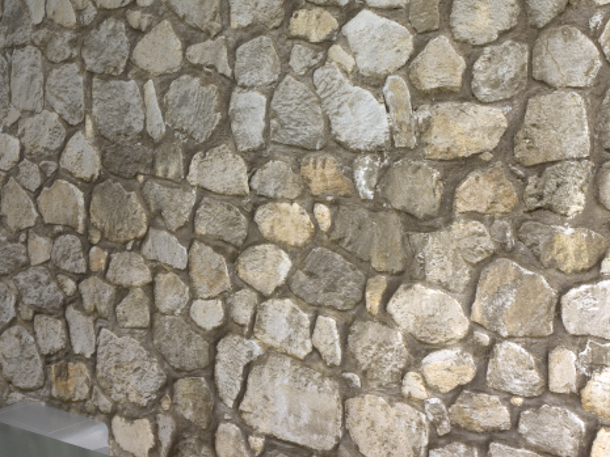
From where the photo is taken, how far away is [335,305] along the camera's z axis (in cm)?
286

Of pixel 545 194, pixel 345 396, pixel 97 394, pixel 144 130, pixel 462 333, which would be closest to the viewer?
pixel 545 194

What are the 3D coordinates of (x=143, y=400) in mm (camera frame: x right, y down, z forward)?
(-461, 490, 3357)

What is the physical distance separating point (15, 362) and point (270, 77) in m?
1.42

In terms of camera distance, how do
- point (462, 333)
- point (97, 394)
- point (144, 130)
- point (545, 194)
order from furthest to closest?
point (97, 394), point (144, 130), point (462, 333), point (545, 194)

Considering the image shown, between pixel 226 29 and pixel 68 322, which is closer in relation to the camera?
pixel 226 29

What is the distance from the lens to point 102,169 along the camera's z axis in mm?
3307

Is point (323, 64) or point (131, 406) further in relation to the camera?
point (131, 406)

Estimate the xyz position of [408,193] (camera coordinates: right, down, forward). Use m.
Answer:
(0.24, -0.08, 2.67)

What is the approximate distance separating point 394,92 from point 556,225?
1.63 feet

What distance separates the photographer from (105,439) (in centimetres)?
346

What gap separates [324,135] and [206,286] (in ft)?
1.92

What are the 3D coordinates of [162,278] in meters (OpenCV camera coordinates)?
(-0.39, 0.14, 3.22)

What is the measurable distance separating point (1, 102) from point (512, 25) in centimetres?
174

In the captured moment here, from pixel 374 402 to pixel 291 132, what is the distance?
0.69 m

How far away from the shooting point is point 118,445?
11.3ft

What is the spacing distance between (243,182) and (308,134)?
10.0 inches

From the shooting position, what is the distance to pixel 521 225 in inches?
98.4

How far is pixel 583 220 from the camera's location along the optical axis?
241cm

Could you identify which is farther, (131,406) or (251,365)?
(131,406)

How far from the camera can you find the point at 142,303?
3288 millimetres

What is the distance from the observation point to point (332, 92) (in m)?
2.76

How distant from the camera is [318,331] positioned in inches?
114
